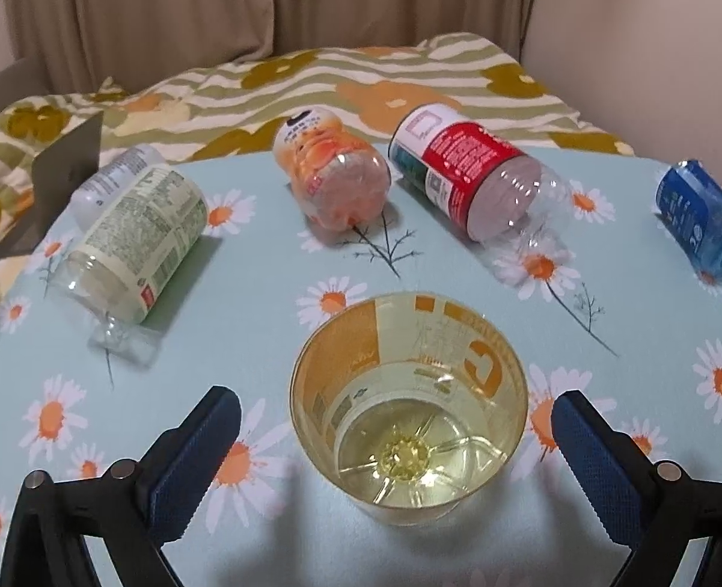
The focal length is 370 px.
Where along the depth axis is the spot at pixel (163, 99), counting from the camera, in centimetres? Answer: Maybe 92.6 centimetres.
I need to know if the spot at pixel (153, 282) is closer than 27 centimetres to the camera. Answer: Yes
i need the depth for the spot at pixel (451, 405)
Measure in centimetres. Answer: That's 15.3 centimetres.
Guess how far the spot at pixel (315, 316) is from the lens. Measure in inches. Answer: Maybe 7.9 inches.
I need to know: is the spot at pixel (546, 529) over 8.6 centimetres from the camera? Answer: Yes
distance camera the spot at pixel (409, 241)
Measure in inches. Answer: Roughly 9.2 inches from the viewpoint.
